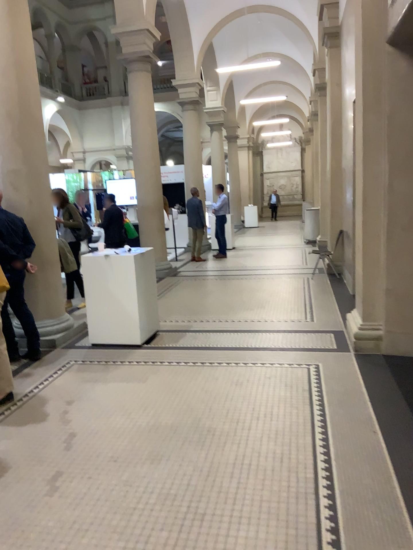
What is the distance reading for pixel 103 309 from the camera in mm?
4891

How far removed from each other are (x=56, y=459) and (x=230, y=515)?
1187 millimetres

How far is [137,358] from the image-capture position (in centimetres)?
453

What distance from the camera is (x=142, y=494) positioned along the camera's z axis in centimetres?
241

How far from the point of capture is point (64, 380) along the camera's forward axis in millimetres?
4070

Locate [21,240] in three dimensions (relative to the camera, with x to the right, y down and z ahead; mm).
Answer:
(-1842, -325, 4539)

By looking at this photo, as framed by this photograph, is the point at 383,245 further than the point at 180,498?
Yes

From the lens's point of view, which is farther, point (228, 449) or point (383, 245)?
point (383, 245)

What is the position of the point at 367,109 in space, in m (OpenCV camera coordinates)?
(1.40, -1.43, 4.00)

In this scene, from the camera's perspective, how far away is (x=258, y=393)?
356 centimetres

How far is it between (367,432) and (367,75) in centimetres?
294

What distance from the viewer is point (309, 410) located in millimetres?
3227

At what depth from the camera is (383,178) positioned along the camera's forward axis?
13.2 feet

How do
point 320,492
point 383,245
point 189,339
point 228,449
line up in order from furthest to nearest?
1. point 189,339
2. point 383,245
3. point 228,449
4. point 320,492

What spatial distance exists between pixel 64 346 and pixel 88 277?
0.81 metres

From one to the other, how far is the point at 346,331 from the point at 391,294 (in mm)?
804

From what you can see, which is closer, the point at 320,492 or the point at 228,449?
the point at 320,492

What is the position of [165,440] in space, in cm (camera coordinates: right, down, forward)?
(-27, 107, 294)

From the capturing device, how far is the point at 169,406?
3432mm

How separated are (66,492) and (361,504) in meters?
1.53

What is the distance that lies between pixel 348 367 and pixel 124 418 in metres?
1.93

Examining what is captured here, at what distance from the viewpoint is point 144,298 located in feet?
16.4

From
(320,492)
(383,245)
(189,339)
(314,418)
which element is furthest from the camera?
(189,339)
